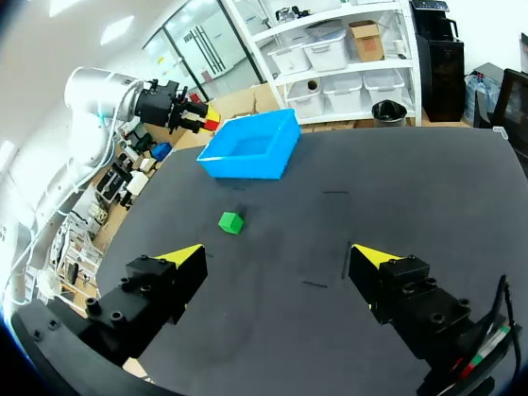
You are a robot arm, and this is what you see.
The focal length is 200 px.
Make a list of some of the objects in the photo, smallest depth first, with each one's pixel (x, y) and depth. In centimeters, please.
- green cube: [230, 222], 34.6 cm
- blue plastic bin: [262, 146], 52.6 cm
- cardboard box: [366, 35], 92.9 cm
- clear plastic storage box: [328, 52], 108.3 cm
- white metal shelf: [354, 65], 113.5 cm
- clear plastic storage box: [387, 84], 123.8 cm
- black trash can: [386, 112], 125.2 cm
- clear plastic storage box: [291, 59], 130.0 cm
- clear plastic storage box: [343, 91], 133.9 cm
- clear plastic storage box: [306, 102], 152.8 cm

